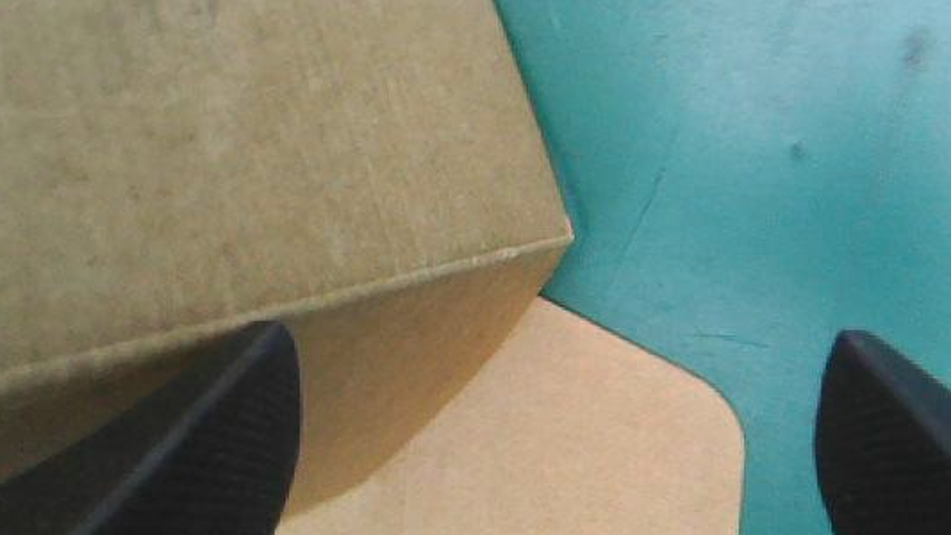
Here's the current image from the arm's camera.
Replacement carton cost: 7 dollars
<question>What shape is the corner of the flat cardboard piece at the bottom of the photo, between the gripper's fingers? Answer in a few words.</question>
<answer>Rounded</answer>
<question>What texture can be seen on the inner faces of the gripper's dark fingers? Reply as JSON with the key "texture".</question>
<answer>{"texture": "ridged"}</answer>
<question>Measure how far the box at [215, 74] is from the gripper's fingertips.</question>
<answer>~70mm.</answer>
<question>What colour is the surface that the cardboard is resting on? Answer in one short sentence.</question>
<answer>The surface is teal, a blue-green colour.</answer>
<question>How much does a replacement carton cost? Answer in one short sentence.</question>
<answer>A replacement carton costs 7 dollars.</answer>
